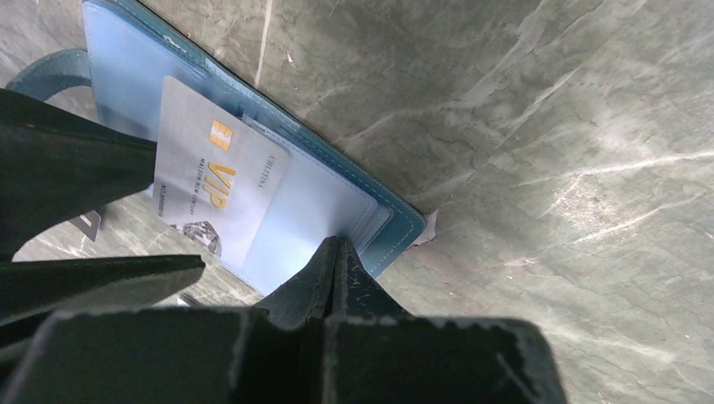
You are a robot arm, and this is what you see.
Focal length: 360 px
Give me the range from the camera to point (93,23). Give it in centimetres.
Around 14.1 cm
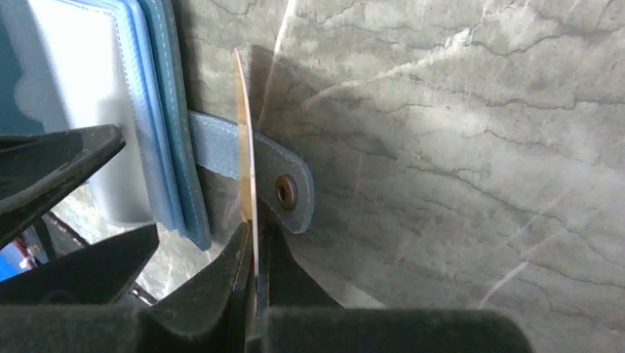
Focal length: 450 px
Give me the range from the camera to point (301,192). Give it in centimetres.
Around 12.7 cm
